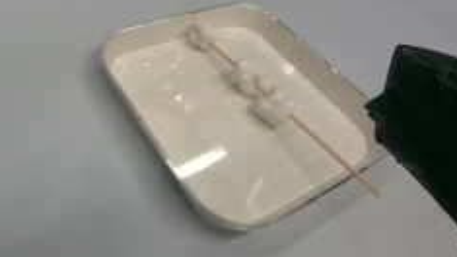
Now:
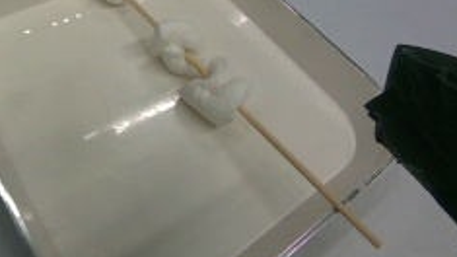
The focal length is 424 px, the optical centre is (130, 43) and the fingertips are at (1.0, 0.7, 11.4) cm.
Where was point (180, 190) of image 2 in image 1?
[254, 164]
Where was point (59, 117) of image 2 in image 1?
[174, 116]
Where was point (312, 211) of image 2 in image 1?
[337, 178]
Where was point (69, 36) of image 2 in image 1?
[174, 67]
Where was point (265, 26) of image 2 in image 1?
[305, 72]
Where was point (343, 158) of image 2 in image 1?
[358, 155]
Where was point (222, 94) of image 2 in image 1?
[280, 106]
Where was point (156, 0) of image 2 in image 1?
[230, 49]
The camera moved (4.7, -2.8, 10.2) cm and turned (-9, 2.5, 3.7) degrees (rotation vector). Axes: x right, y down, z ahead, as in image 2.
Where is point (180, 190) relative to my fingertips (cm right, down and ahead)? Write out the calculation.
Same point in image 1: (254, 164)
Lens distortion: small
Without the rotation = (254, 164) rotated by (9, -2.5, -3.7) degrees = (236, 86)
Disparity in y = 86 - 190 = -104 px
Pixels from centre = 86 - 43 = 43 px
Depth = (focal length · move down - pixels from centre · move ahead) / disparity = (424 · (-2.8) - 43 · 10.2) / (-104) = (-1187.2 - 438.6) / (-104) = -1625.8 / (-104) = 15.6 cm
Right of the camera = (x - centre x) · depth / focal length = (180 - 130) · 15.6 / 424 = 1.8 cm
Down from the camera = (y - centre y) · depth / focal length = (190 - 43) · 15.6 / 424 = 5.4 cm
Offset = (right, down, depth) - fingertips = (1.8, 5.4, 15.6) - (1.0, 0.7, 11.4) = (0.8, 4.7, 4.2) cm
Between the fingers? no
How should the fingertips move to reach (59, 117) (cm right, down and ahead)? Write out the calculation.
Same point in image 1: (174, 116)
Lens distortion: small
Without the rotation = (174, 116) rotated by (9, -2.5, -3.7) degrees = (157, 46)
Disparity in x = 157 - 59 = 98 px
Pixels from centre = 157 - 130 = 27 px
Depth = (focal length · move right - pixels from centre · move ahead) / disparity = (424 · 4.7 - 27 · 10.2) / 98 = (1992.8 - 275.4) / 98 = 1717.4 / 98 = 17.5 cm
Right of the camera = (x - centre x) · depth / focal length = (59 - 130) · 17.5 / 424 = -2.9 cm
Down from the camera = (y - centre y) · depth / focal length = (117 - 43) · 17.5 / 424 = 3.1 cm
Offset = (right, down, depth) - fingertips = (-2.9, 3.1, 17.5) - (1.0, 0.7, 11.4) = (-3.9, 2.4, 6.1) cm
Between the fingers? no
